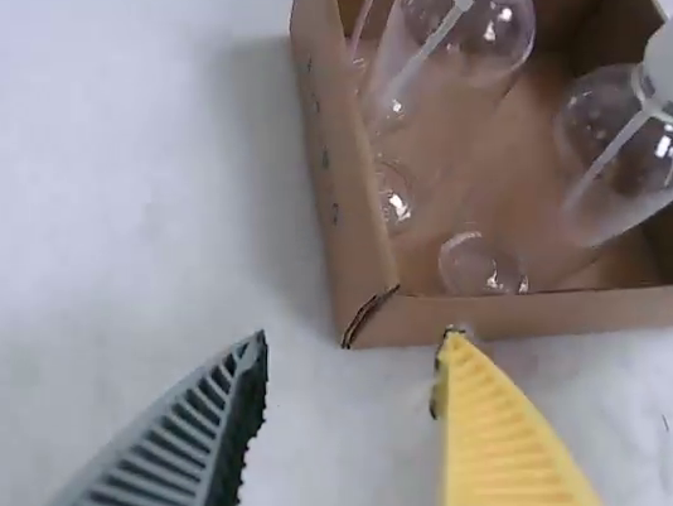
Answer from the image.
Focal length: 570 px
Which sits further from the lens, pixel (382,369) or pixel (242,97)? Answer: Pixel (242,97).
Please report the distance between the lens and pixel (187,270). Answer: About 20.2 centimeters.
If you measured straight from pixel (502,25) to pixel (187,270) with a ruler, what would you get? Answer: About 13.1 centimeters.
